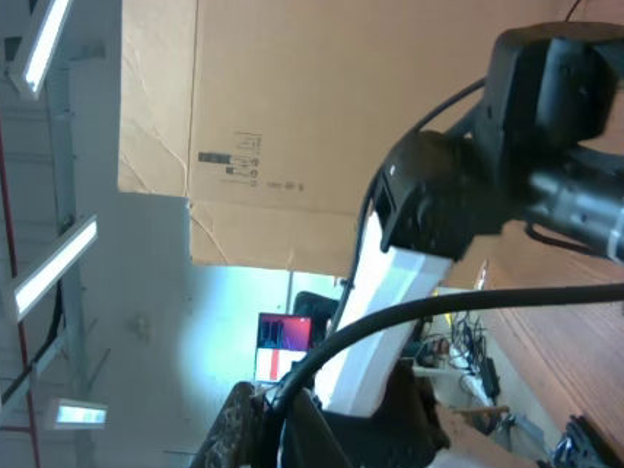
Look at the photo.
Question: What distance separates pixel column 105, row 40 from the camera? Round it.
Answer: 3.21 meters.

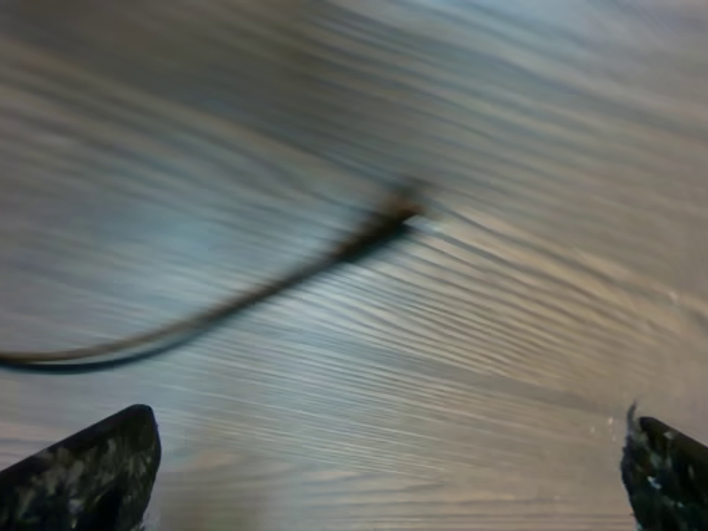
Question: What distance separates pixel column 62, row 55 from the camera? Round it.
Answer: 0.13 meters.

